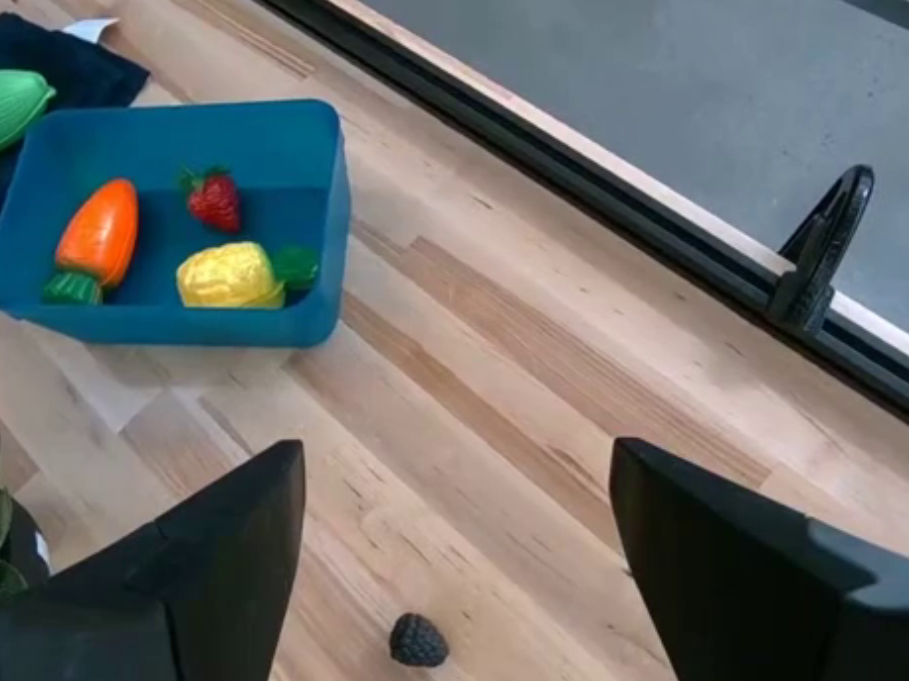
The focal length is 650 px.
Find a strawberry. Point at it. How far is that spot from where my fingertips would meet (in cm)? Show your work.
Where the fingertips would meet: at (466, 464), depth ≈ 10.9 cm
Strawberry: at (214, 189), depth ≈ 37.9 cm
Ahead = object depth − fingertip depth = 37.9 − 10.9 = 27.0 cm
Right of the fingertips ≈ -12.3 cm
Down from the fingertips ≈ -11.7 cm
Distance = √(ahead² + right² + down²) = √(27.0² + (-12.3)² + (-11.7)²) = 31.9 cm
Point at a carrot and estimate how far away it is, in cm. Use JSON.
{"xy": [100, 238], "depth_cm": 37.3}
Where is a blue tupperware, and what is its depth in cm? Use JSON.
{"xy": [276, 139], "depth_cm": 37.2}
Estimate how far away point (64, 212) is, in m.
0.387
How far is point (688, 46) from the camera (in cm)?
147.4
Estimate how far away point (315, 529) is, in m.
0.331
